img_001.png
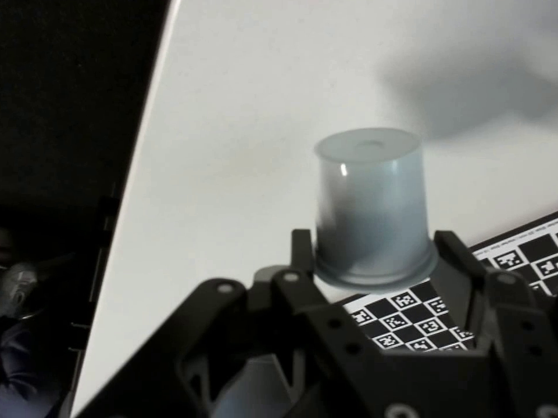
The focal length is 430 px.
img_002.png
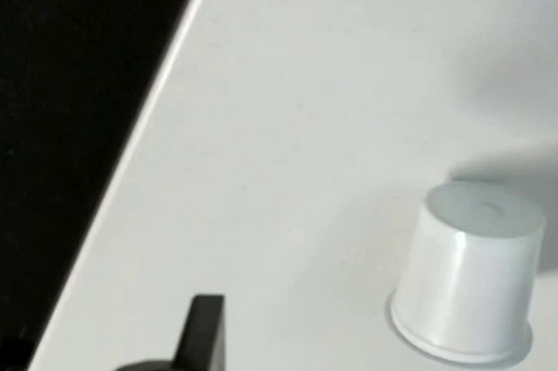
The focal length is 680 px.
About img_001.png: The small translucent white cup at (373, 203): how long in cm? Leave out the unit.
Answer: 6.1
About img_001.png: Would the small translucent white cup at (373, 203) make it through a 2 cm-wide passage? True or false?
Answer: false
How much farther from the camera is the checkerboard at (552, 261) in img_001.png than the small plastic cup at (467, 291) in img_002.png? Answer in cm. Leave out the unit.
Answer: 8.3
